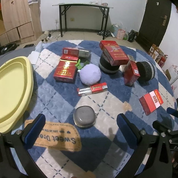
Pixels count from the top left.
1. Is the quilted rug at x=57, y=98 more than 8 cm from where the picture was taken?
Yes
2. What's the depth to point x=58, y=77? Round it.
20 cm
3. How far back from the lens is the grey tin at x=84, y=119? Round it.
15 cm
